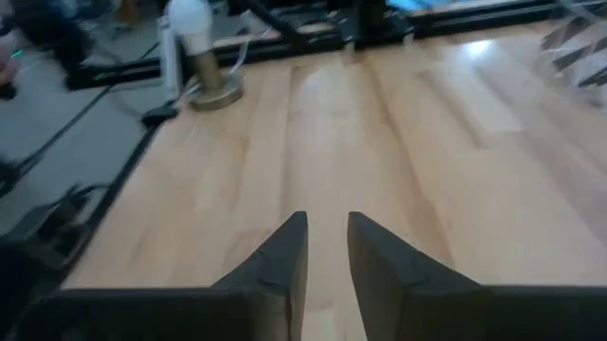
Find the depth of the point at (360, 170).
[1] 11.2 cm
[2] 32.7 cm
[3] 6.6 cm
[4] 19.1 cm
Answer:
2
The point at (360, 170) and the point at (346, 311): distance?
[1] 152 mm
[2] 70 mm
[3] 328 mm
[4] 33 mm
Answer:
1
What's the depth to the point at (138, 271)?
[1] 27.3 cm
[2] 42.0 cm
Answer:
1
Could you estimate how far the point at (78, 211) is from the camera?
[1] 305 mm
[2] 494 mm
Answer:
1
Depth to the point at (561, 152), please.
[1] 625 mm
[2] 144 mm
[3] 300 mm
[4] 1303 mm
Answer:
3
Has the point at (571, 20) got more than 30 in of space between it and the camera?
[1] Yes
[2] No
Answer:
2
